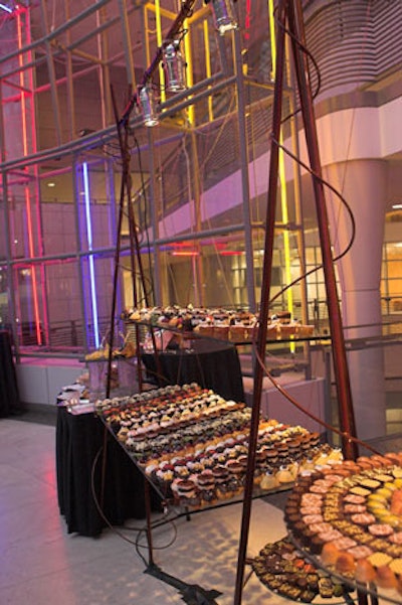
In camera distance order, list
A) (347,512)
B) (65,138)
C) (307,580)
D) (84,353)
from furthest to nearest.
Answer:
(65,138)
(84,353)
(307,580)
(347,512)

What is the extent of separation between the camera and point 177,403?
3.04 m

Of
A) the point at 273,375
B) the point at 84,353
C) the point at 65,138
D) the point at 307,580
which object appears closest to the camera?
the point at 307,580

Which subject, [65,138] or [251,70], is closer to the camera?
[251,70]

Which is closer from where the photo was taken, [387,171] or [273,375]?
[273,375]

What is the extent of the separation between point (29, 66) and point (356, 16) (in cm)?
428

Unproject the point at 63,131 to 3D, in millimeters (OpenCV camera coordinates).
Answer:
(-2271, -2828, 9445)

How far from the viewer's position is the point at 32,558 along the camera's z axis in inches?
126

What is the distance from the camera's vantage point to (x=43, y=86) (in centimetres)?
825

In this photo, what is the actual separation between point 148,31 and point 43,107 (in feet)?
9.98

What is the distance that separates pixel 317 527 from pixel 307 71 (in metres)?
1.20

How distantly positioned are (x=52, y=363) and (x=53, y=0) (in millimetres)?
4714

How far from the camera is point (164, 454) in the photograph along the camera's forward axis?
234cm

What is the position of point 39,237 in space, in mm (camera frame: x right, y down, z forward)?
(-2297, -930, 8125)

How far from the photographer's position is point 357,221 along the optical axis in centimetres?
600

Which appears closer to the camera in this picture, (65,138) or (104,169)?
(104,169)

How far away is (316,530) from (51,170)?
300 inches

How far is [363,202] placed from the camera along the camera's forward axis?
606 cm

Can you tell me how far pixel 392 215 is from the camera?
11.7 meters

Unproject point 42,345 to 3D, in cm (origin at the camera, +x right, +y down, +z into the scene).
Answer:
(-225, 61, 810)

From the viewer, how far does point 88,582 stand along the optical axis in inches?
113

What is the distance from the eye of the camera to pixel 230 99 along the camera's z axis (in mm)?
4859

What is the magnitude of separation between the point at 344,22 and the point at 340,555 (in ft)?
19.6
